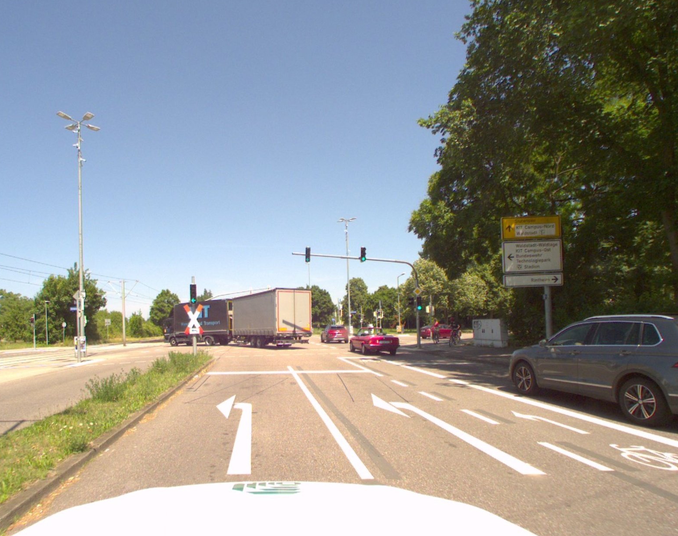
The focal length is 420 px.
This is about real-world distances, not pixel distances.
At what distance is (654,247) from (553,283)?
3243 millimetres

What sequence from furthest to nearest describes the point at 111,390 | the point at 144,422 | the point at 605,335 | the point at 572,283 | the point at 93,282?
the point at 93,282 > the point at 572,283 > the point at 605,335 > the point at 111,390 > the point at 144,422

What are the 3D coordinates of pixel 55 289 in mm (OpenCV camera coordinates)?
(-34781, 2366, 46495)

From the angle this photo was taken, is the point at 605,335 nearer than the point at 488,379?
Yes

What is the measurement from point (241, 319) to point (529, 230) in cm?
1908

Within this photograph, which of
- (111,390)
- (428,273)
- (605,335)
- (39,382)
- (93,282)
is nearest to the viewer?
(111,390)

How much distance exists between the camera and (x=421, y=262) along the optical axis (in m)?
68.0

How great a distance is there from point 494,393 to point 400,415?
3419 millimetres

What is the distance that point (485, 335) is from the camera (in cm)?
2406

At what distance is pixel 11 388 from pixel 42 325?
43.6 m

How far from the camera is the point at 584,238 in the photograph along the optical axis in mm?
18693

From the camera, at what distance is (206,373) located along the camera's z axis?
500 inches

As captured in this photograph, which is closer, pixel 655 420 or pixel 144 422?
pixel 144 422

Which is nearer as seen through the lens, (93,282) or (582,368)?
(582,368)

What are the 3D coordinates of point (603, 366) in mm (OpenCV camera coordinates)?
(4174, 1635, 7615)

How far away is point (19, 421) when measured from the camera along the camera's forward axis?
596cm

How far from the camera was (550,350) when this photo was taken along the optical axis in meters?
8.89

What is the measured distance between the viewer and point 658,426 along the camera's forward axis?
6.65 m

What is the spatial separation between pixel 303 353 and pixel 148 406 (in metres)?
14.7

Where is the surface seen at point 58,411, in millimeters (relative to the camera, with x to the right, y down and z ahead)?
(-5287, 2629, 6893)

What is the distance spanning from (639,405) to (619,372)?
1.94ft

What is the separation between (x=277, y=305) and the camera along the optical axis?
83.0ft

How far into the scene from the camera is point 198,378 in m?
11.3
